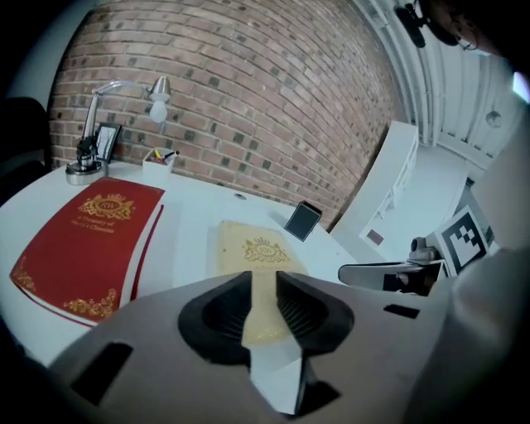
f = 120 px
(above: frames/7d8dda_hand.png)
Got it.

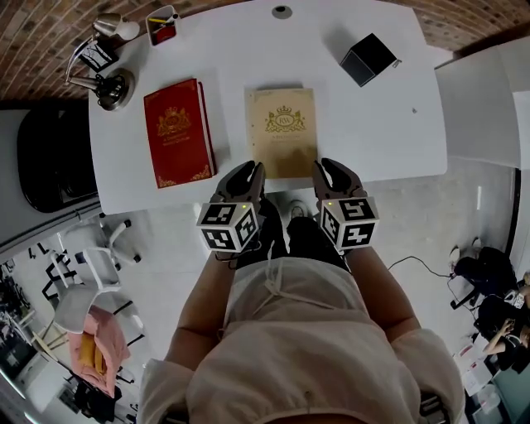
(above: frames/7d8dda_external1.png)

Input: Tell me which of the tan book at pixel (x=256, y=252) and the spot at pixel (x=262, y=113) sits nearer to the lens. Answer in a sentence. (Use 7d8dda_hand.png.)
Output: The tan book at pixel (x=256, y=252) sits closer.
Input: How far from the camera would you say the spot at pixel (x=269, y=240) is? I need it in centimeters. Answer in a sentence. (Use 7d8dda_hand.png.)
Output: It's about 26.0 cm away.
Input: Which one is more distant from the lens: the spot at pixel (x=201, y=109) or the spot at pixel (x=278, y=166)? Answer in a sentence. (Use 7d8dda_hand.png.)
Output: The spot at pixel (x=278, y=166) is the more distant one.
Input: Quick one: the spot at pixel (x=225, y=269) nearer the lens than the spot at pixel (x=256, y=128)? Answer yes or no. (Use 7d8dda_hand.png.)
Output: Yes.
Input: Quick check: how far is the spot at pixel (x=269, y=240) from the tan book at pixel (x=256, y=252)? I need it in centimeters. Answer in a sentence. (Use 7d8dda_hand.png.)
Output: The distance is about 5.1 cm.
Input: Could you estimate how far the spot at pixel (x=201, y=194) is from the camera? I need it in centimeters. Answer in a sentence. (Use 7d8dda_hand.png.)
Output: Its depth is about 40.5 cm.
